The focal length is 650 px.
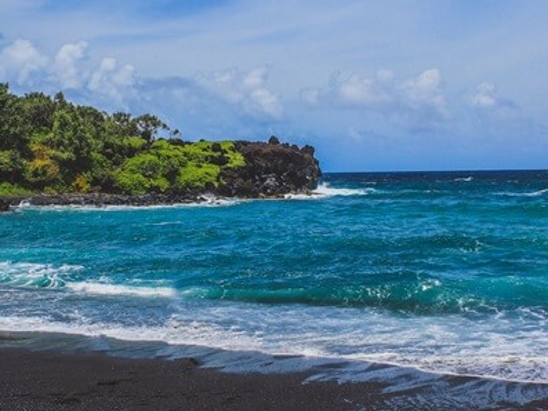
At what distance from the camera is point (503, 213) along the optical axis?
171 ft

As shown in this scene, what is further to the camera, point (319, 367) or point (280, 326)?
point (280, 326)

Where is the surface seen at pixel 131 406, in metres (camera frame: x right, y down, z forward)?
(-2.21, 3.09, 10.04)

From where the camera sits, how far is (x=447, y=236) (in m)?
35.2

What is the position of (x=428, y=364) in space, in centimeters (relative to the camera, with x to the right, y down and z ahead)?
(283, 296, 1294)

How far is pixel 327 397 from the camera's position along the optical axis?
1077cm

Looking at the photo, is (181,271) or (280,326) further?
(181,271)

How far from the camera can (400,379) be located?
11883 millimetres

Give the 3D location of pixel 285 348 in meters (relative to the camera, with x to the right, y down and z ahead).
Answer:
(0.18, 3.00, 14.11)

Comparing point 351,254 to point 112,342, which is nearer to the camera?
point 112,342

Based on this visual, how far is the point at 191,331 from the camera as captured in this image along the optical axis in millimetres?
15679

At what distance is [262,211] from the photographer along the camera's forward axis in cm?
6150

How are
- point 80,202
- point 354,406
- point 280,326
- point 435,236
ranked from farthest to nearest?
point 80,202 → point 435,236 → point 280,326 → point 354,406

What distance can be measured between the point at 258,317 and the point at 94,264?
12.2 meters

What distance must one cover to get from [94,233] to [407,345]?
2916cm

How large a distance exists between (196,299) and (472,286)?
880cm

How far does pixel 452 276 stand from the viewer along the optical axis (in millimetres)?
23581

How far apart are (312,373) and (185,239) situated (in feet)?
80.7

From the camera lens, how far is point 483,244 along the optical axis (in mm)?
32251

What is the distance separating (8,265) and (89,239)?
9.99 meters

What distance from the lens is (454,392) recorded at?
1123 centimetres

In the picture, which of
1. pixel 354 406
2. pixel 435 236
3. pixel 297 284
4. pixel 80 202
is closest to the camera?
pixel 354 406

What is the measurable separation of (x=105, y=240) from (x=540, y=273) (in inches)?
871
